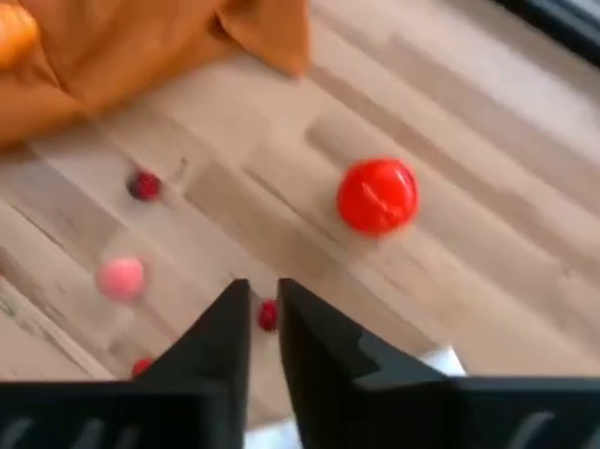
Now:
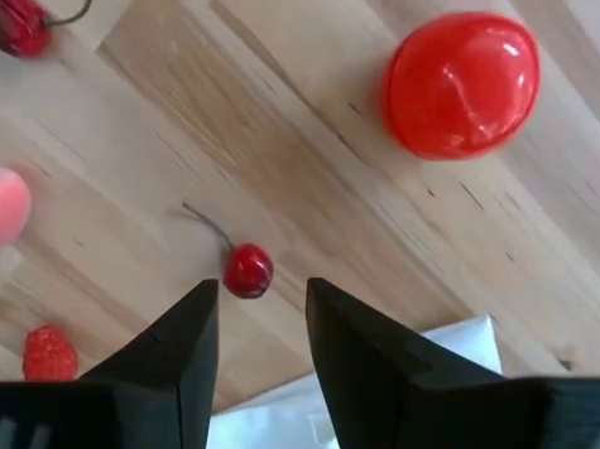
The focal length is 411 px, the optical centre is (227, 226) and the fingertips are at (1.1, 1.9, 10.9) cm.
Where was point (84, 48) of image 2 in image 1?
[176, 195]
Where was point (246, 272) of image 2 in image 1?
[271, 317]
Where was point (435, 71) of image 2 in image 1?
[359, 187]
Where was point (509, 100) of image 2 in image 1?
[403, 195]
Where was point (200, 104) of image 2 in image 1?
[239, 220]
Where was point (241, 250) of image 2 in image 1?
[267, 303]
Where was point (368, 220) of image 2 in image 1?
[351, 284]
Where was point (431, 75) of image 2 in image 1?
[358, 189]
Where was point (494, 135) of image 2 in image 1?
[402, 214]
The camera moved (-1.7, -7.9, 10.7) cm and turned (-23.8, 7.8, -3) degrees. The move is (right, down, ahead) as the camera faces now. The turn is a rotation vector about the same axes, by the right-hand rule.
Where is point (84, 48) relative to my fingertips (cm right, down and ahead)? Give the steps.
Same point in image 1: (176, 195)
Lens distortion: small
With the camera's turn undone = (176, 195) rotated by (23.8, -7.8, 3) degrees = (113, -3)
Shift in y = -3 - 48 = -51 px
Pixels from centre = -3 - 226 = -229 px
Depth = (focal length * move down - pixels from centre * move ahead) / shift = (411 * (-7.9) - (-229) * 10.7) / (-51) = (-3246.9 - (-2450.3)) / (-51) = -796.6 / (-51) = 15.6 cm
Right of the camera = (x - centre x) * depth / focal length = (84 - 227) * 15.6 / 411 = -5.4 cm
Down from the camera = (y - centre y) * depth / focal length = (48 - 226) * 15.6 / 411 = -6.8 cm
From the fingertips = (right, down, depth) - fingertips = (-5.4, -6.8, 15.6) - (1.1, 1.9, 10.9) = (-6.5, -8.7, 4.7) cm
Would closing now pinch that exact spot? no
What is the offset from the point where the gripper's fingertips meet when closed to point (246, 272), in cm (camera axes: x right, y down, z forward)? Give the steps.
Same point in image 1: (271, 317)
Lens distortion: small
With the camera's turn undone = (271, 317) rotated by (23.8, -7.8, 3) degrees = (214, 144)
Shift in y = 144 - 272 = -128 px
Pixels from centre = 144 - 226 = -82 px
Depth = (focal length * move down - pixels from centre * move ahead) / shift = (411 * (-7.9) - (-82) * 10.7) / (-128) = (-3246.9 - (-877.4)) / (-128) = -2369.5 / (-128) = 18.5 cm
Right of the camera = (x - centre x) * depth / focal length = (246 - 227) * 18.5 / 411 = 0.9 cm
Down from the camera = (y - centre y) * depth / focal length = (272 - 226) * 18.5 / 411 = 2.1 cm
From the fingertips = (right, down, depth) - fingertips = (0.9, 2.1, 18.5) - (1.1, 1.9, 10.9) = (-0.2, 0.2, 7.6) cm
Would closing now pinch that exact spot? no
